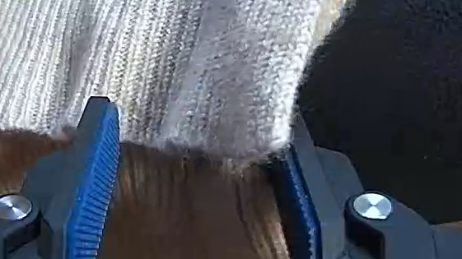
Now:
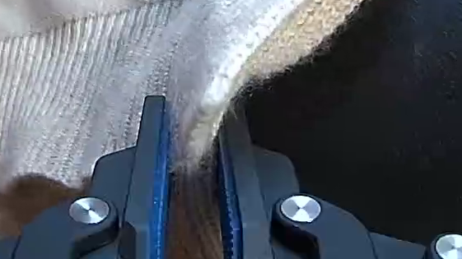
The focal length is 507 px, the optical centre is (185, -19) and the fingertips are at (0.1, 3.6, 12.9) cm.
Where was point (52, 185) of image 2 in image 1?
[32, 136]
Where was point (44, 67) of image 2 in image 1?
[11, 10]
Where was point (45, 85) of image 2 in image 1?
[12, 27]
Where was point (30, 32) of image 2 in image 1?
out of view
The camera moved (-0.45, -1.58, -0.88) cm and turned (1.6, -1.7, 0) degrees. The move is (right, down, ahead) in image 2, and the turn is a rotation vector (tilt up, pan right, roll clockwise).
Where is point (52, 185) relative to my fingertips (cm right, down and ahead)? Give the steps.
In image 1: (32, 136)
Lens distortion: too large to triangulate
Depth ≈ 15.9 cm
Right of the camera ≈ -4.6 cm
Down from the camera ≈ 7.0 cm
From the fingertips = (right, down, depth) - fingertips = (-4.6, 7.0, 15.9) - (0.1, 3.6, 12.9) = (-4.7, 3.4, 3.0) cm
Between the fingers? no
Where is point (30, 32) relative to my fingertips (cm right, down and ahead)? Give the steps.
In image 1: out of view, so can't triangulate
Depth ≈ 21.6 cm
Right of the camera ≈ -6.9 cm
Down from the camera ≈ 2.3 cm
From the fingertips = (right, down, depth) - fingertips = (-6.9, 2.3, 21.6) - (0.1, 3.6, 12.9) = (-7.0, -1.3, 8.7) cm
Between the fingers? no
